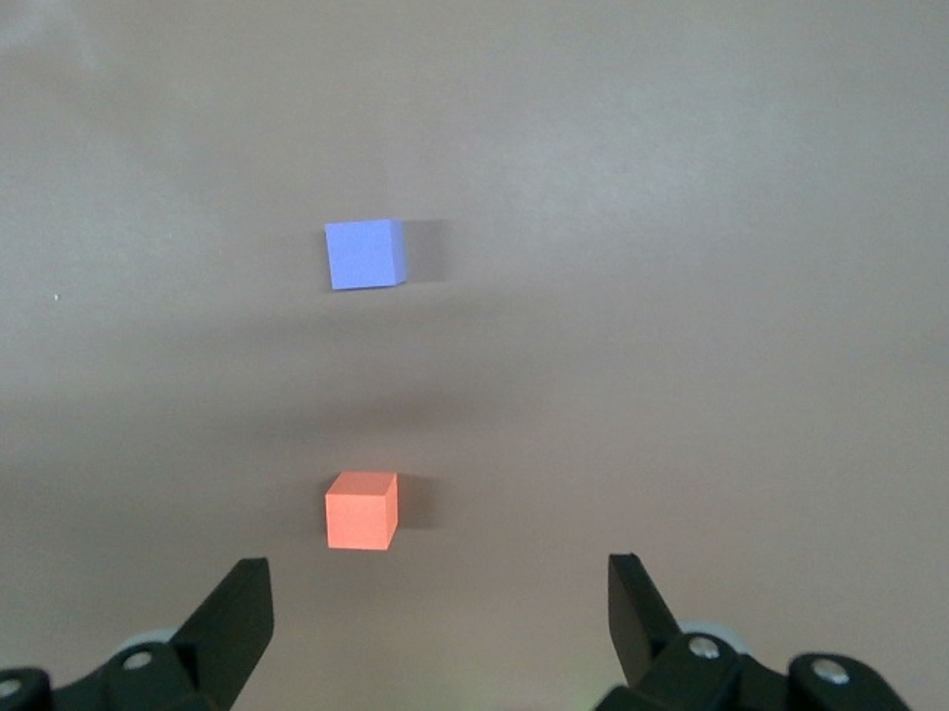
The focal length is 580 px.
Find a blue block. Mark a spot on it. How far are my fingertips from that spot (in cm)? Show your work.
Where the fingertips would meet: pixel (440, 566), depth: about 16.4 cm
Blue block: pixel (366, 251), depth: about 51.6 cm
Ahead = object depth - fingertip depth = 51.6 - 16.4 = 35.2 cm
Right of the fingertips: about -8.9 cm
Down from the fingertips: about -15.6 cm
Straight-line distance = sqrt(ahead^2 + right^2 + down^2) = sqrt(35.2^2 + (-8.9)^2 + (-15.6)^2) = 39.5 cm
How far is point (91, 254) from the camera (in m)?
0.59
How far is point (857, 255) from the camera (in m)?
0.55
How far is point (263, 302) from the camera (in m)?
0.59
